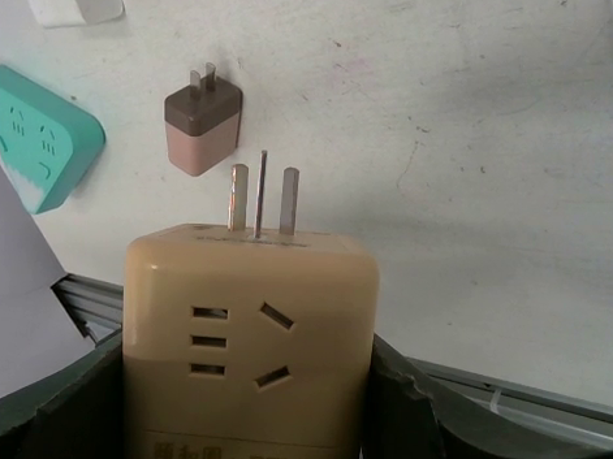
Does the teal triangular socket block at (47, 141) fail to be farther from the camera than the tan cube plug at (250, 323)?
no
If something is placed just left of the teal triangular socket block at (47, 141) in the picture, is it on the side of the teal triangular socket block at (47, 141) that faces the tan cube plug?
no
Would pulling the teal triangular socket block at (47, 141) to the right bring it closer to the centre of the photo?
yes
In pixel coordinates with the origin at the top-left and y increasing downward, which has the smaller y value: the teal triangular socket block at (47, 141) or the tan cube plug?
the teal triangular socket block
